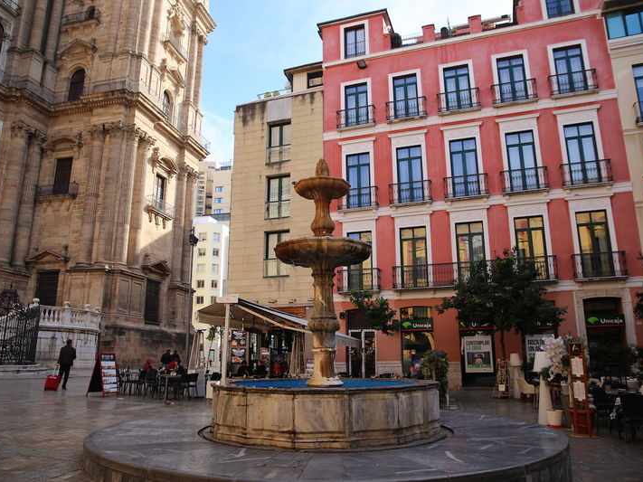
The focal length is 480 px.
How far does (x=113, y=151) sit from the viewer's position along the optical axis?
29.9 m

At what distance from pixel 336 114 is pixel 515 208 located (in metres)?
10.0

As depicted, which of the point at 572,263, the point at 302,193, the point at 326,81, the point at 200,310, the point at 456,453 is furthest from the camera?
the point at 326,81

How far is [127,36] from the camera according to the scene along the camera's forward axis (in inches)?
1268

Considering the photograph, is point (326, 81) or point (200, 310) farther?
point (326, 81)

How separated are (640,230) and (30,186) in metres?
33.6

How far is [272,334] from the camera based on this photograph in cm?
2491

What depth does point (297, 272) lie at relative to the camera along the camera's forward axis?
24.2 m

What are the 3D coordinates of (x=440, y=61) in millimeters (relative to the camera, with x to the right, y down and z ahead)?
(5867, -8841, 23649)

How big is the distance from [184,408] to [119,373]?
19.6ft

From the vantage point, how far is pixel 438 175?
22400 mm

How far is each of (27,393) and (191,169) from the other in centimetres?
2512

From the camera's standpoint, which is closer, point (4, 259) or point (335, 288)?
point (335, 288)

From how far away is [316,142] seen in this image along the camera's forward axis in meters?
25.4

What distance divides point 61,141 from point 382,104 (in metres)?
21.7

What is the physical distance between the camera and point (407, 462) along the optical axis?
17.7ft

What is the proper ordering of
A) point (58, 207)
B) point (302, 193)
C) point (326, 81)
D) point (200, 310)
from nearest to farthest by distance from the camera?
point (302, 193), point (200, 310), point (326, 81), point (58, 207)

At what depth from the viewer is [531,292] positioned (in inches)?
667

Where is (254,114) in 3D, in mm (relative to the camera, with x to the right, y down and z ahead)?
(-3789, -7178, 27301)

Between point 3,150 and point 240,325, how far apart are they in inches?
871

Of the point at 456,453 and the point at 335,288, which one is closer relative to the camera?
the point at 456,453

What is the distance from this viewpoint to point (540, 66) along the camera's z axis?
72.7 ft

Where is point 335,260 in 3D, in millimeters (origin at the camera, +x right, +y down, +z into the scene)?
(272, 372, 9008)
